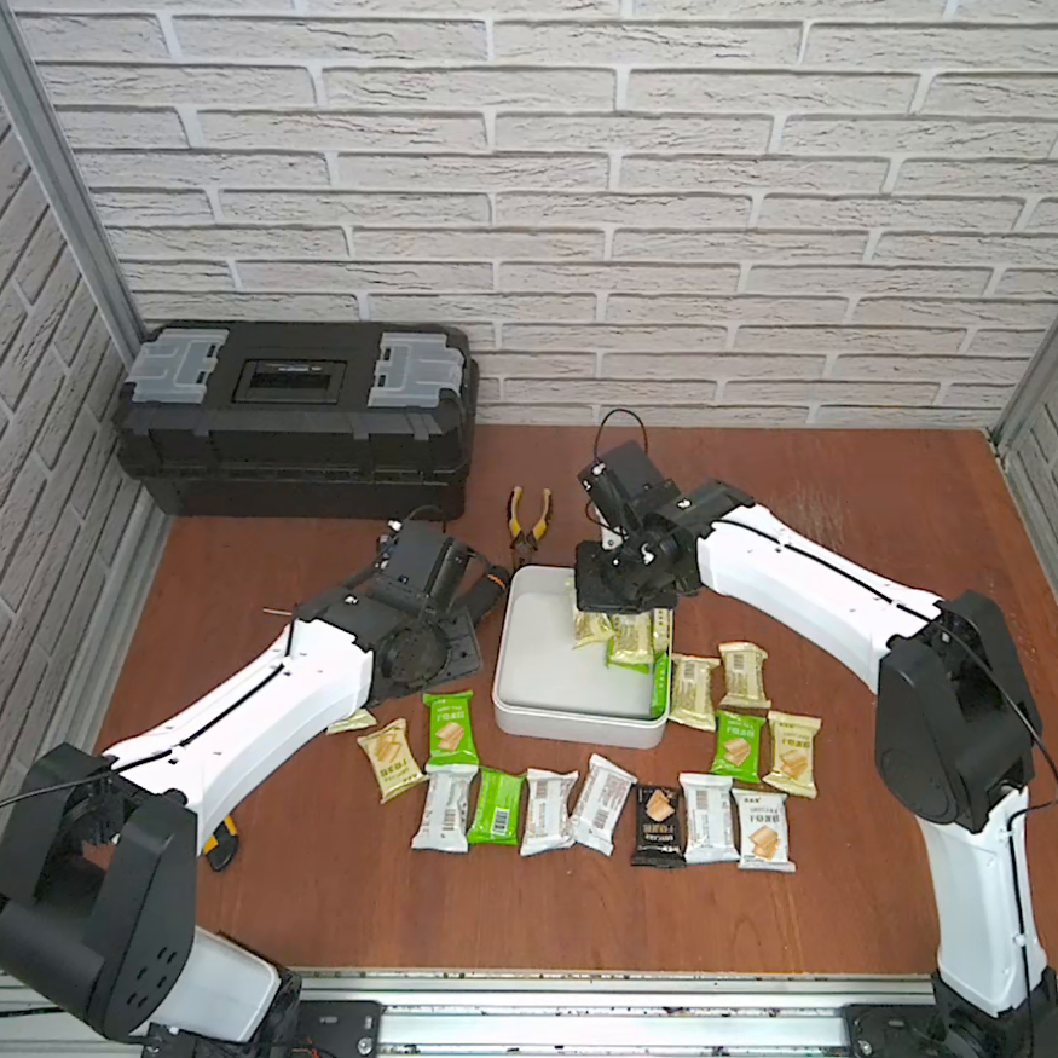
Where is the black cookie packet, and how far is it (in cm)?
(659, 813), 87.4 cm
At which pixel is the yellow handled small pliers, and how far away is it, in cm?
(522, 550), 109.2 cm
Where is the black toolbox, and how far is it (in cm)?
(336, 421), 100.7 cm
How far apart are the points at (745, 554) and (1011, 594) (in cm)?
60.0
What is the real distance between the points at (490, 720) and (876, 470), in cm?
63.7
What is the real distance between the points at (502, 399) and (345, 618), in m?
0.660
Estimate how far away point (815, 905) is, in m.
0.846
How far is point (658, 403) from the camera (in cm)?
123.8
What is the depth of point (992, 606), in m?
0.557
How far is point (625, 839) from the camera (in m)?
0.872
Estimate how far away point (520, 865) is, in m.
0.859
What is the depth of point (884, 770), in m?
0.576
